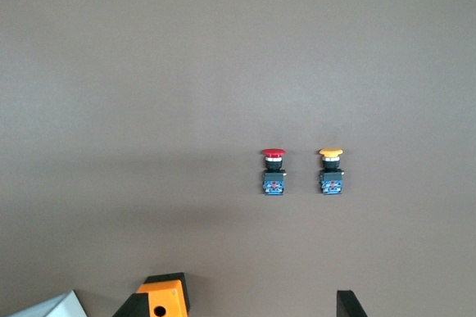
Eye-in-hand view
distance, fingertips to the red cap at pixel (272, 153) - 387mm
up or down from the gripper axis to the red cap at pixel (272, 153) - up
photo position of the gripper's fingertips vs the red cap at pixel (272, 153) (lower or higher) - lower
